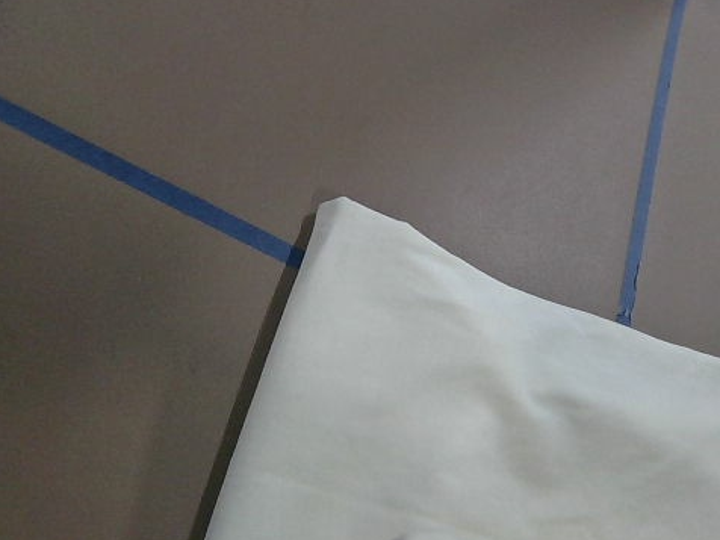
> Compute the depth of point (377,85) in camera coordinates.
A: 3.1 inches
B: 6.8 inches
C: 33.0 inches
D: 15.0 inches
D
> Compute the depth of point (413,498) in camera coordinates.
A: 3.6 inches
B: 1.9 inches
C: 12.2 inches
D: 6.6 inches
C
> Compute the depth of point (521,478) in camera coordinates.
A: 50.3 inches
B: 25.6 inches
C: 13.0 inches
C
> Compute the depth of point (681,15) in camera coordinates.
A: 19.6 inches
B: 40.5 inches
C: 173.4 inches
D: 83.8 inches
A
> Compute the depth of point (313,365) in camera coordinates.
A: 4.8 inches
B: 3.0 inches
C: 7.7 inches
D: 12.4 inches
D
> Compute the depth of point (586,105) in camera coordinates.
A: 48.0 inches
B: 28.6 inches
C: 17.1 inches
C
